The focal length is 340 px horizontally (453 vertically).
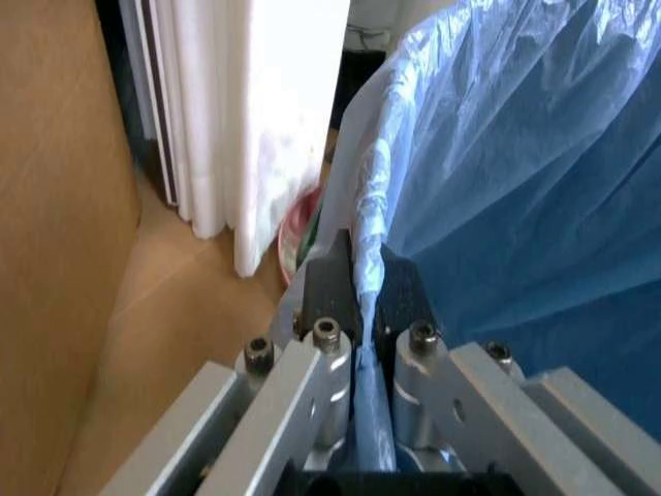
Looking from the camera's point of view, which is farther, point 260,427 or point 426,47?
point 426,47

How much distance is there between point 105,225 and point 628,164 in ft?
1.598

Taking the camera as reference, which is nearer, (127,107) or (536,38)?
(536,38)

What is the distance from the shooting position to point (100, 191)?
38.2 cm

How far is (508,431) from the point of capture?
0.204ft

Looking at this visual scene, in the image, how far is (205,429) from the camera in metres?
0.071

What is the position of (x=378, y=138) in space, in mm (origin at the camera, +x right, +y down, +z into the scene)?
(18, -29, 117)

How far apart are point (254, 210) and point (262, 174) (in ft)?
0.124

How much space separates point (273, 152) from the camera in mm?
448

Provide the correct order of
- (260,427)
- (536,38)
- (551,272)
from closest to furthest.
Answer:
(260,427) < (536,38) < (551,272)

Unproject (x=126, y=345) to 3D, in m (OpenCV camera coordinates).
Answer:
(-0.263, 0.094, 0.434)

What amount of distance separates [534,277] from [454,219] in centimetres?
7.0

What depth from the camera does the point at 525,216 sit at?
0.213 metres

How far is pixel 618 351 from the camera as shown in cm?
21.2

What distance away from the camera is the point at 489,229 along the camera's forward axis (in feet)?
0.728

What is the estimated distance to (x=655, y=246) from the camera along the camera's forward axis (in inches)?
7.45

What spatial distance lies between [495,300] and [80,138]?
0.403 meters

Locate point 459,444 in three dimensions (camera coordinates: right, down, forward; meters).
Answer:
(0.031, 0.034, 0.077)

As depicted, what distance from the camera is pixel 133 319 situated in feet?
1.477

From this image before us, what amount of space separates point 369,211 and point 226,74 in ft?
1.055

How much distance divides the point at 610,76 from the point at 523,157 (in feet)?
0.152

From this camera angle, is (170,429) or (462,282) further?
(462,282)

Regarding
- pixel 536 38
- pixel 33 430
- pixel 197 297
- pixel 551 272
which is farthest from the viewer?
pixel 197 297
